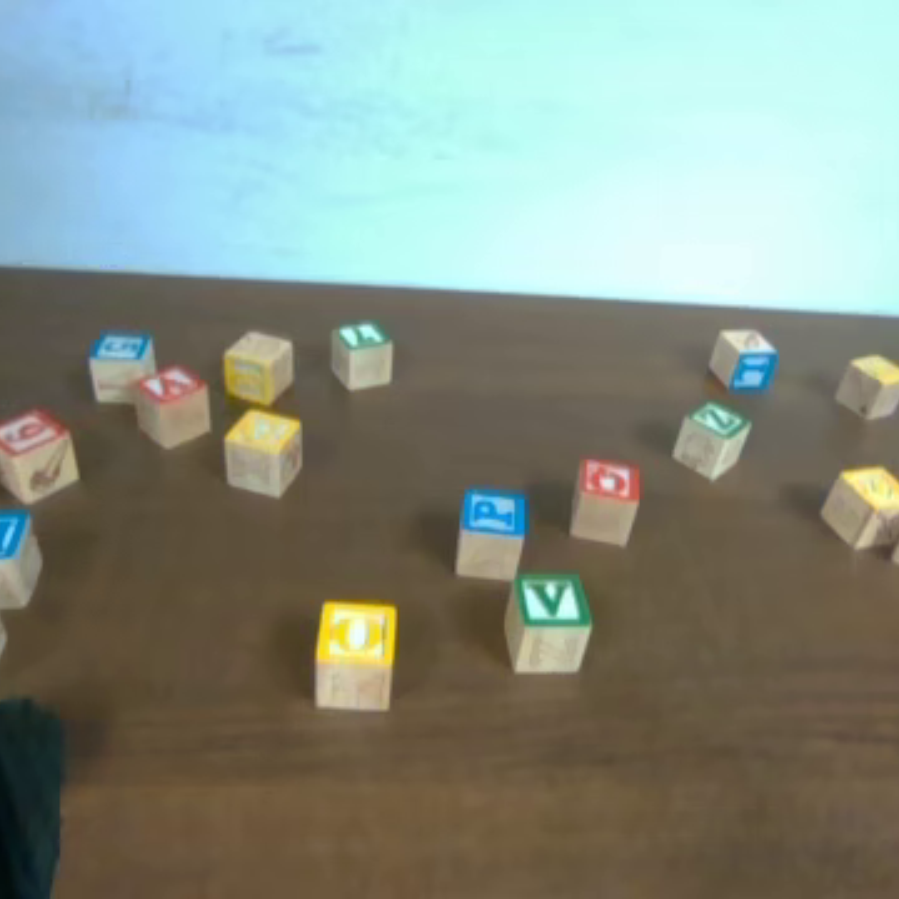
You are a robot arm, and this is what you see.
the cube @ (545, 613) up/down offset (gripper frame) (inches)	down: 5.8
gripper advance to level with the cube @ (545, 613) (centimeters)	21.5
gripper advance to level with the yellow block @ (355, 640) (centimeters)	19.2
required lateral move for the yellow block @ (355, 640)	left
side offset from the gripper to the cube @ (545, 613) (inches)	right: 1.4
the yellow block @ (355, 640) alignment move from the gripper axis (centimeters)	left: 4.3, down: 14.2
